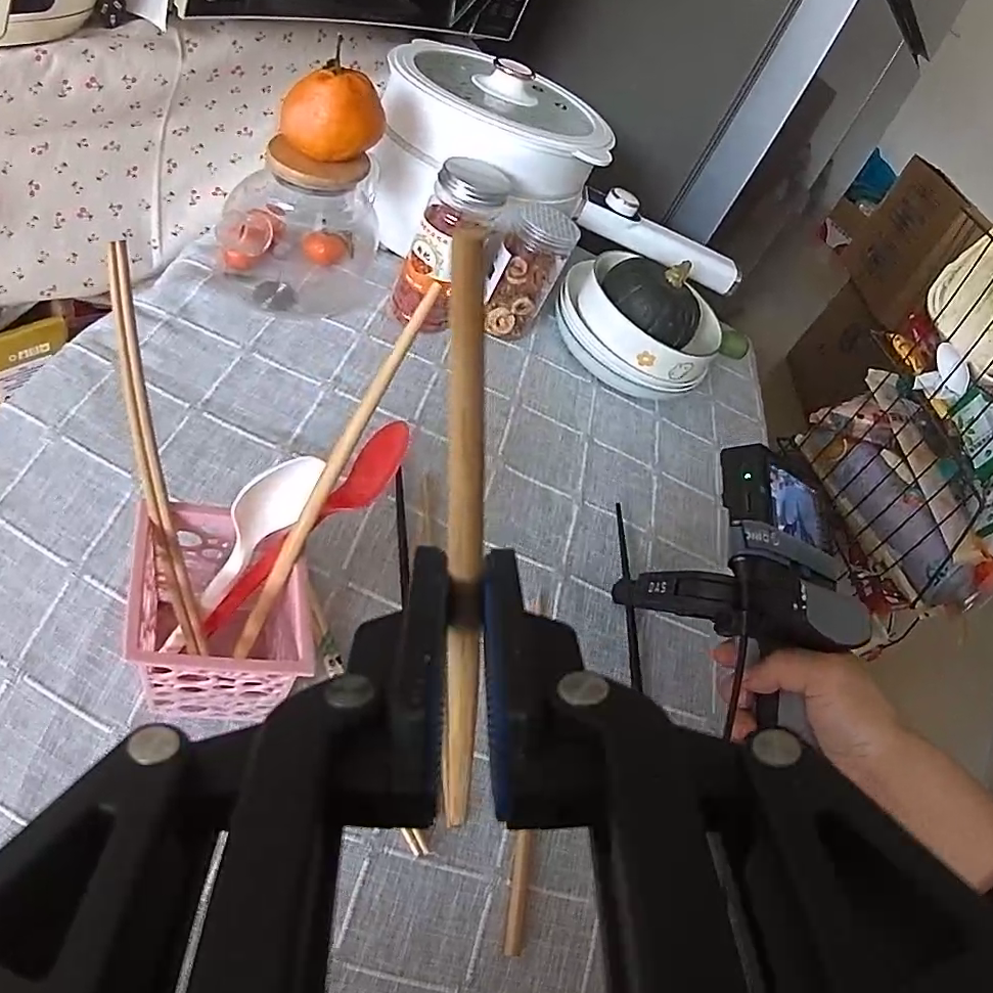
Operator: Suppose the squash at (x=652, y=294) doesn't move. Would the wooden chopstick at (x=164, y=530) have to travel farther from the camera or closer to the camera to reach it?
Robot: Farther
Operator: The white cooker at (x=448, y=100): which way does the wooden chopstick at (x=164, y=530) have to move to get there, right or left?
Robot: Right
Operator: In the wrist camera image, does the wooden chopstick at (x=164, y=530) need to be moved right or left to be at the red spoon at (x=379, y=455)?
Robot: Right
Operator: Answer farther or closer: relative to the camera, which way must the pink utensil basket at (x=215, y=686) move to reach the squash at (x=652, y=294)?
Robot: Farther
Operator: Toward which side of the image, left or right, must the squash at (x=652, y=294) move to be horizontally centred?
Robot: Left
